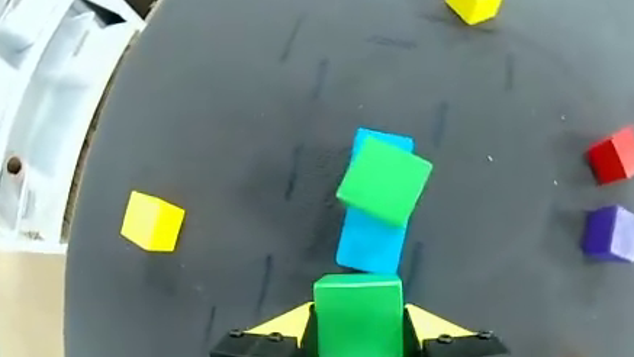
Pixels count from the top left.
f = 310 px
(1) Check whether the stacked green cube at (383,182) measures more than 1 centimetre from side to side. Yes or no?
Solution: yes
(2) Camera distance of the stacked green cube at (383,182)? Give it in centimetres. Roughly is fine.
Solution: It's roughly 12 centimetres from the lens.
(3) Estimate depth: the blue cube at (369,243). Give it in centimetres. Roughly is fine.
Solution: Close to 15 centimetres.
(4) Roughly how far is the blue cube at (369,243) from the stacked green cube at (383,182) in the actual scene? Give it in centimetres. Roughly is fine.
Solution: The distance is about 4 centimetres.
